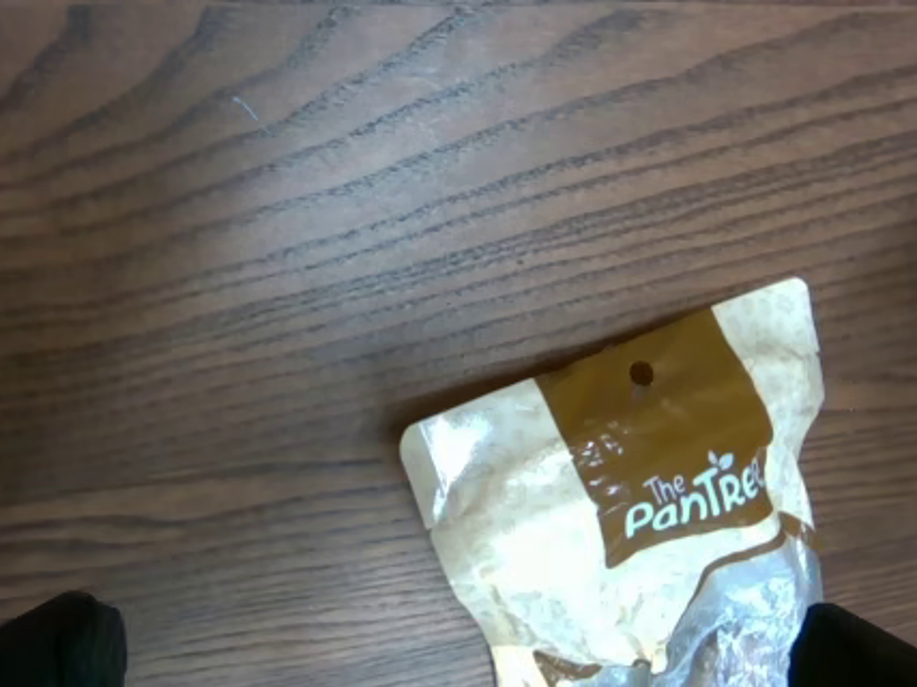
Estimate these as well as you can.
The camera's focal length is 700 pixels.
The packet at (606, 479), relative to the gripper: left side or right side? right
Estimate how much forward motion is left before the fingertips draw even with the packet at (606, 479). 0.091 m
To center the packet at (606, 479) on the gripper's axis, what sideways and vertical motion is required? right by 0.044 m, down by 0.035 m
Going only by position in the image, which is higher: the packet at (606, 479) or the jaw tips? the packet at (606, 479)
